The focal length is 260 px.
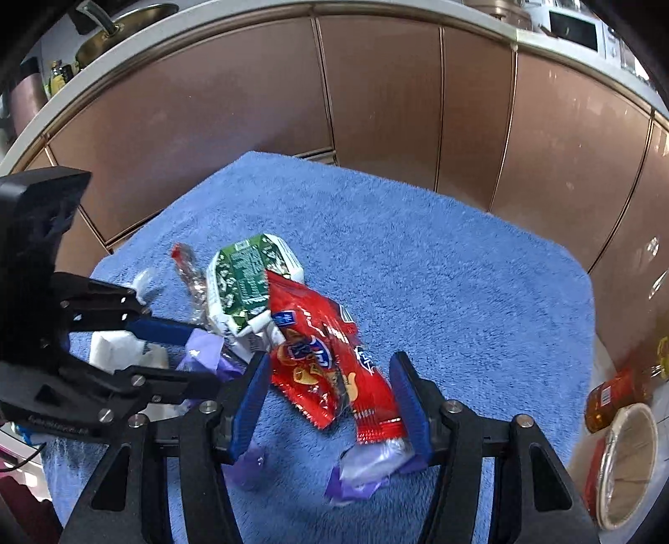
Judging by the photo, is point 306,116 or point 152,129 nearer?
point 152,129

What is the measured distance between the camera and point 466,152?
0.59 m

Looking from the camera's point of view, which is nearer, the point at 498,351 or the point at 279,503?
the point at 279,503

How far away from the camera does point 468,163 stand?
0.62m

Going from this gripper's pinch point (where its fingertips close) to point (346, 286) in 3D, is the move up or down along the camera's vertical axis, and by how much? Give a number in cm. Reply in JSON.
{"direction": "up", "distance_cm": 4.0}

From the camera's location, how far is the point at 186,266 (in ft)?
0.62

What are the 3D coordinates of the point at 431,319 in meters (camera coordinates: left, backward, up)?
(-0.068, -0.165, -0.019)

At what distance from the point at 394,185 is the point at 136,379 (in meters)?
0.29

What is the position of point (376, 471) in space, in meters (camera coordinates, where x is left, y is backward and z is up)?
(-0.022, -0.100, -0.086)

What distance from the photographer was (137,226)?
1.441 feet

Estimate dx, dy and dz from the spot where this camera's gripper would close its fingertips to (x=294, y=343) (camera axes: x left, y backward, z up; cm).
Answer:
(1.8, 1.3, 1.2)

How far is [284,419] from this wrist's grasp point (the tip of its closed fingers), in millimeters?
49

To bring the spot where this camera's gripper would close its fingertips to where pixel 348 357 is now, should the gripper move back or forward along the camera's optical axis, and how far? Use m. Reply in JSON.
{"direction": "back", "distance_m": 0.028}

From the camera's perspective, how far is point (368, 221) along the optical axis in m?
0.24

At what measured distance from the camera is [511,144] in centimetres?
56.9

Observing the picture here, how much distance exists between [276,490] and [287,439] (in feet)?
0.11

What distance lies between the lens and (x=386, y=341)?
16.0 centimetres

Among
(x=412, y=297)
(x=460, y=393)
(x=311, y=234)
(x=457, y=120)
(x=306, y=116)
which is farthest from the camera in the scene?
(x=457, y=120)

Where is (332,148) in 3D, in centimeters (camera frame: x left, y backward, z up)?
(-0.4, -49.3, 30.6)

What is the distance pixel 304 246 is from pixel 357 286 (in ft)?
0.22

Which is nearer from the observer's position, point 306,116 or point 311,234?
point 311,234

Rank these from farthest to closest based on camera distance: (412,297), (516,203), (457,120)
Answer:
(516,203)
(457,120)
(412,297)

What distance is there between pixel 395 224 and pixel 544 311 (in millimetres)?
155

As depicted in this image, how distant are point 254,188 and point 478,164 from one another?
2.295ft

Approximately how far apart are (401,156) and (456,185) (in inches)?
9.62

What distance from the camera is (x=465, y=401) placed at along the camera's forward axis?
12.7cm

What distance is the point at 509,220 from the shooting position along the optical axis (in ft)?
2.41
